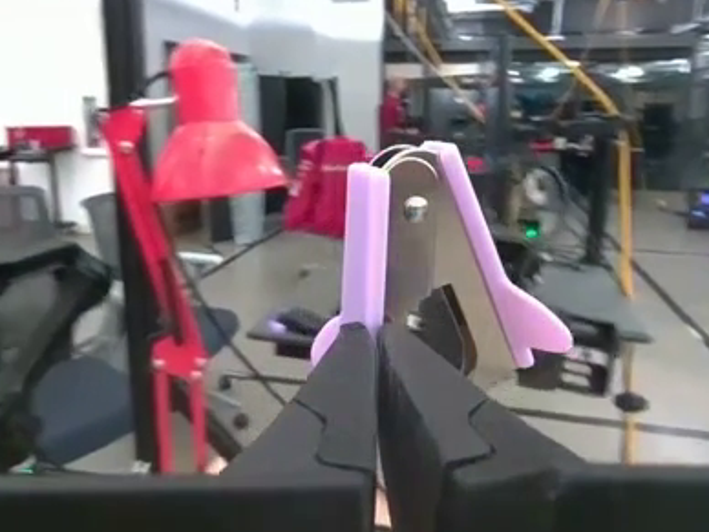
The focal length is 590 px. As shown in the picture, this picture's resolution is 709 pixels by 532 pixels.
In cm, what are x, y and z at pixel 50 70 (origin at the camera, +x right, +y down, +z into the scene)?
(-276.2, -177.3, 512.1)

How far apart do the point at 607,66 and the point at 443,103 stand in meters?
2.885

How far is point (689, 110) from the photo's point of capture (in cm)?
573.2

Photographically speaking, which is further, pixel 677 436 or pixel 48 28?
pixel 48 28

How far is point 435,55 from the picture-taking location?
5.525 metres

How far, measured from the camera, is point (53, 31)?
506.6cm

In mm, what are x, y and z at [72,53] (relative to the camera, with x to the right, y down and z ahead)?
(-2582, -1936, 5168)

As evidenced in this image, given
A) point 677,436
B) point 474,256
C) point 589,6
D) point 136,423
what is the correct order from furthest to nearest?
point 589,6, point 677,436, point 136,423, point 474,256

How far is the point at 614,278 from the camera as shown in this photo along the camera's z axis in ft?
4.647

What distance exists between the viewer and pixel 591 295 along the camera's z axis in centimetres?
129.4

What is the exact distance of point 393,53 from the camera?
5752 millimetres

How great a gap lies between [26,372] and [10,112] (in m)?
5.254

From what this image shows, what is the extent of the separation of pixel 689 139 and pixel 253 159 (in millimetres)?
6334

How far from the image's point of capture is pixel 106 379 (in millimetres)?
1799

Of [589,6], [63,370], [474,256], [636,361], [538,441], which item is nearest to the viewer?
[538,441]

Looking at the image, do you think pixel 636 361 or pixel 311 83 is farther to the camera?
pixel 311 83

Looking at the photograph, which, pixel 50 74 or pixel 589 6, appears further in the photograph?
pixel 589 6

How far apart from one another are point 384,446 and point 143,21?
24.67 inches

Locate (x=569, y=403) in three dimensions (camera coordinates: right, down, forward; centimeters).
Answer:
(103.9, 66.6, 296.5)

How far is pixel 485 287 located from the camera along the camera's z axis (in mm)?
128

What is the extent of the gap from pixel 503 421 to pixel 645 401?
136.8 cm

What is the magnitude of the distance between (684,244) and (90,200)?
561.9 centimetres

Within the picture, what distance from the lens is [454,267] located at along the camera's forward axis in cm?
12.7
